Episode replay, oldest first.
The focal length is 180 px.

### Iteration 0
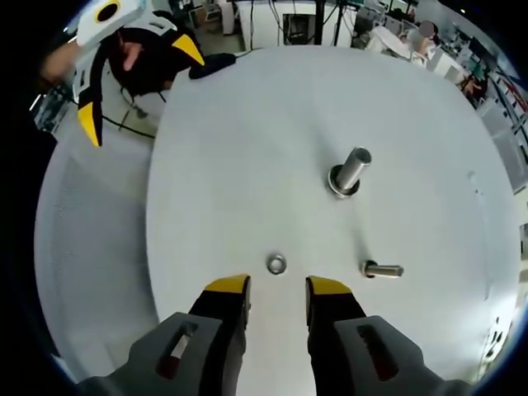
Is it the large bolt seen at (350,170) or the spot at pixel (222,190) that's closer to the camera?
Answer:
large bolt seen at (350,170)
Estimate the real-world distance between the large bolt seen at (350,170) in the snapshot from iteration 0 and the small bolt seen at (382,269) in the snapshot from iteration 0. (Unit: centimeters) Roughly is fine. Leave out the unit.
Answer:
9
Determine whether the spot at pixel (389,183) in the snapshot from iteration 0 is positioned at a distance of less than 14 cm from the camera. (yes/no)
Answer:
No.

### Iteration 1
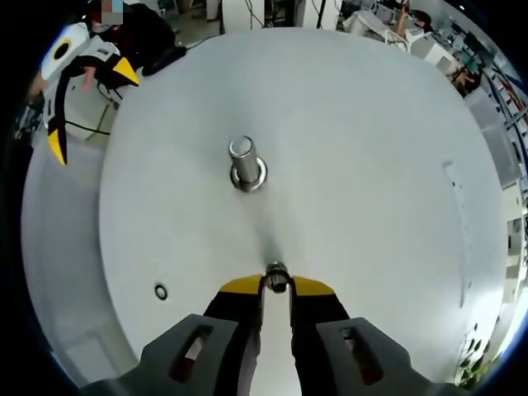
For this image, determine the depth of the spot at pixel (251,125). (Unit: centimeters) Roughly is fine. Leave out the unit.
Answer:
19
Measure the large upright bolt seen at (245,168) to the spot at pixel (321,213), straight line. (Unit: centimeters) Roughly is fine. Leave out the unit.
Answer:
9
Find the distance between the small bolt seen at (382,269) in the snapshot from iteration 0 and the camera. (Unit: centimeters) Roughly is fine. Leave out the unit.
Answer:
12
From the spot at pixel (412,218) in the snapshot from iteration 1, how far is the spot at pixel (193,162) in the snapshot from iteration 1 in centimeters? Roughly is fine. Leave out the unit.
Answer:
28
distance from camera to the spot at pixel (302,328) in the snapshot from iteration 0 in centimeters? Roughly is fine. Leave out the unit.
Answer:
14
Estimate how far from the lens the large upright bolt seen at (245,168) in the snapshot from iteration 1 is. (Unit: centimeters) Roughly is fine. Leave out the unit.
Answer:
13
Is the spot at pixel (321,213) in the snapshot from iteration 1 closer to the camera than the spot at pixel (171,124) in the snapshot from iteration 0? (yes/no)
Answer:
Yes.
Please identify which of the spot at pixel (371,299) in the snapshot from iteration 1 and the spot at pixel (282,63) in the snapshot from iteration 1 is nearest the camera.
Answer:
spot at pixel (371,299) in the snapshot from iteration 1
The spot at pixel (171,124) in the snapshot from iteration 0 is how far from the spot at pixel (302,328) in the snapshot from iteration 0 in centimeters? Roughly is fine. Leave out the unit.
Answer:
33
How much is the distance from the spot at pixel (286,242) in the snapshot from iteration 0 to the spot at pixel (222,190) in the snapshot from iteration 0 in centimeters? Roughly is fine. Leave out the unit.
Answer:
9
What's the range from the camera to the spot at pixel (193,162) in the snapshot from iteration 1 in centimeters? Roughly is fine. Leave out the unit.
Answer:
18
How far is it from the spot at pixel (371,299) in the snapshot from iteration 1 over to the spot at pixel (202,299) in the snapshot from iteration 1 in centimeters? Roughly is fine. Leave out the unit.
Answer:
18
